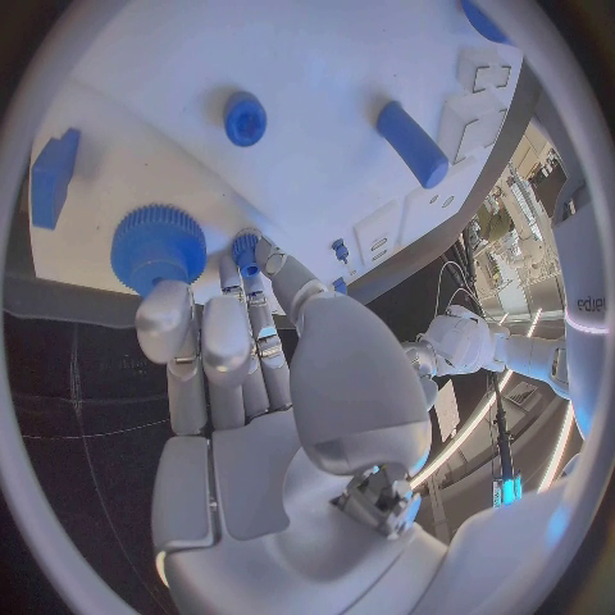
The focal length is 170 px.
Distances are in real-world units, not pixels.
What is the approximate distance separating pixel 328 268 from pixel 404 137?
182 mm

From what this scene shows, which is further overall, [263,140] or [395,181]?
[395,181]

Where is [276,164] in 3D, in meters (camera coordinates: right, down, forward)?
(-0.015, -0.066, 0.086)

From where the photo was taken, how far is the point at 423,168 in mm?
63

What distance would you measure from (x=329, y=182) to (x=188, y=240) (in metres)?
0.099

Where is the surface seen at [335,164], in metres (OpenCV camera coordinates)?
(0.022, -0.076, 0.099)

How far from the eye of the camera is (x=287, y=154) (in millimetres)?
83

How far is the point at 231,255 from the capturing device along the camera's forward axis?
0.430 feet

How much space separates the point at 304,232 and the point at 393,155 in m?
0.093

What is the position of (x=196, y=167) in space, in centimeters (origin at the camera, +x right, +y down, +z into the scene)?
(-5.3, -5.7, 6.7)

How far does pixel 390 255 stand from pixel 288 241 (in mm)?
224

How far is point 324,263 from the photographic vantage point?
0.224 meters

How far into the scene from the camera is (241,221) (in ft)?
0.369

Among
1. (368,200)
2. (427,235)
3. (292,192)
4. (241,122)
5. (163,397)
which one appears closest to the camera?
(241,122)

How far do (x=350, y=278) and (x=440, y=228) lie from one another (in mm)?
246

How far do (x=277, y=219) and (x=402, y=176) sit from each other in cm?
11.8

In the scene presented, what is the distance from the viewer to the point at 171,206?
76 mm

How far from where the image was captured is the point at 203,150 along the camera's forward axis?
0.062 meters

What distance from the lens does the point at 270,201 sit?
0.109 meters

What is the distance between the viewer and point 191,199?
8.0cm

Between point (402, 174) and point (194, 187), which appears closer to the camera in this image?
point (194, 187)

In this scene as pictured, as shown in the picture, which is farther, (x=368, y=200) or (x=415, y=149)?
(x=368, y=200)

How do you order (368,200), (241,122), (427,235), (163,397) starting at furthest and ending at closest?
(163,397) → (427,235) → (368,200) → (241,122)
